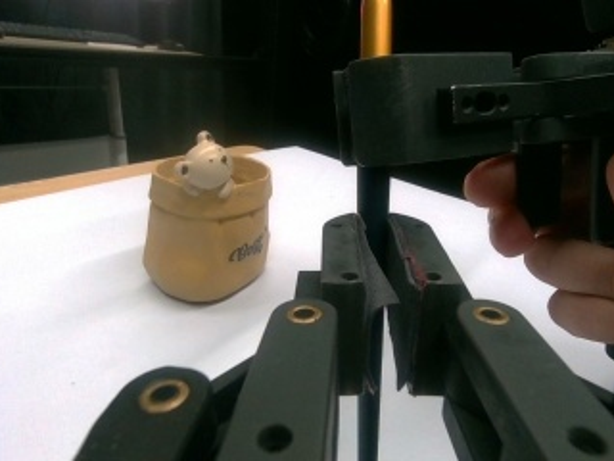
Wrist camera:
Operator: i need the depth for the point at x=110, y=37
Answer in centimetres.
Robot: 141.4cm
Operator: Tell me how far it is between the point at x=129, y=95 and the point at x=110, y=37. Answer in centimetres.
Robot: 46.5cm
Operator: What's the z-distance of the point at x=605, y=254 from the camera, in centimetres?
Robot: 14.0cm
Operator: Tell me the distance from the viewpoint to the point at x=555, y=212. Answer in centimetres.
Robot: 14.8cm
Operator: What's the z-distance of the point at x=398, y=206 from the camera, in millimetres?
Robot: 463mm
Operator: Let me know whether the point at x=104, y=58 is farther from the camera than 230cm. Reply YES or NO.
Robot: NO
